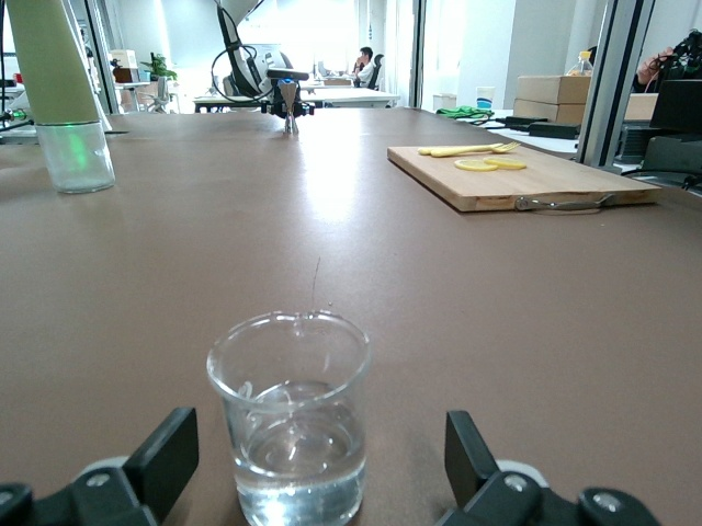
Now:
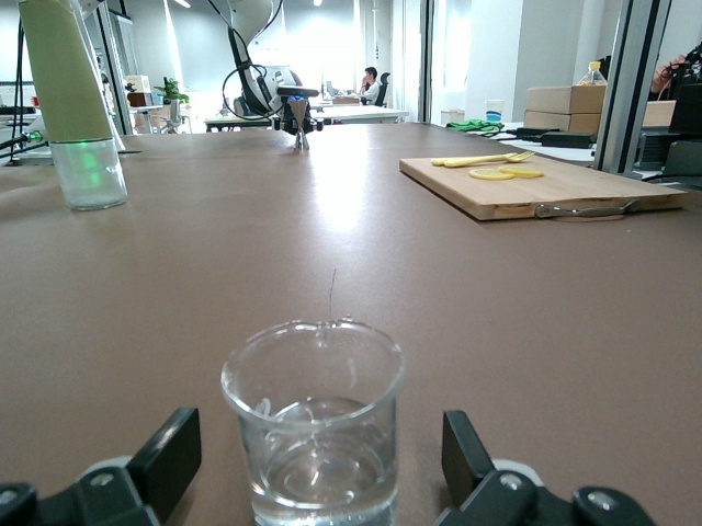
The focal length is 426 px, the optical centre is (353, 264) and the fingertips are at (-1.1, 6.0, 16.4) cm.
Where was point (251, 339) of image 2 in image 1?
[234, 329]
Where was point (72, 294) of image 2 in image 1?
[63, 278]
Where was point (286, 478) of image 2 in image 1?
[268, 454]
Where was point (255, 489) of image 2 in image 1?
[236, 462]
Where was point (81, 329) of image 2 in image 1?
[73, 313]
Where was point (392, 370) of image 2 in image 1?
[360, 357]
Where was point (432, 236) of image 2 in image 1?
[415, 226]
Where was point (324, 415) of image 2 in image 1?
[300, 397]
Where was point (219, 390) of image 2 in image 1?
[205, 375]
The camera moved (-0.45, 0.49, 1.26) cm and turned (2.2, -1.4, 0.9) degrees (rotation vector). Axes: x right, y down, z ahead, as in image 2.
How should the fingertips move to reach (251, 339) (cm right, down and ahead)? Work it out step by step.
Same point in image 1: (234, 329)
Lens distortion: small
Without the rotation = (234, 329) rotated by (-2.2, 1.4, -0.9) degrees = (246, 347)
Disparity in y = 347 − 339 = 8 px, too small to triangulate
Estimated depth ≈ 23.4 cm
Right of the camera = (x − centre x) × depth ÷ focal length = (251 − 353) × 23.4 ÷ 426 = -5.6 cm
Down from the camera = (y − centre y) × depth ÷ focal length = (339 − 264) × 23.4 ÷ 426 = 4.1 cm
From the fingertips = (right, down, depth) − fingertips = (-5.6, 4.1, 23.4) − (-1.1, 6.0, 16.4) = (-4.5, -1.9, 7.0) cm
Between the fingers? no
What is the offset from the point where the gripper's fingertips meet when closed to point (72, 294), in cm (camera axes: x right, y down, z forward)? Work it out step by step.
Same point in image 1: (63, 278)
Lens distortion: small
Without the rotation = (63, 278) rotated by (-2.2, 1.4, -0.9) degrees = (78, 298)
Disparity in x = 78 − 72 = 6 px, too small to triangulate
Estimated depth ≈ 29.8 cm
Right of the camera ≈ -19.9 cm
Down from the camera ≈ 2.1 cm
From the fingertips = (right, down, depth) − fingertips = (-19.9, 2.1, 29.8) − (-1.1, 6.0, 16.4) = (-18.8, -3.9, 13.4) cm
Between the fingers? no
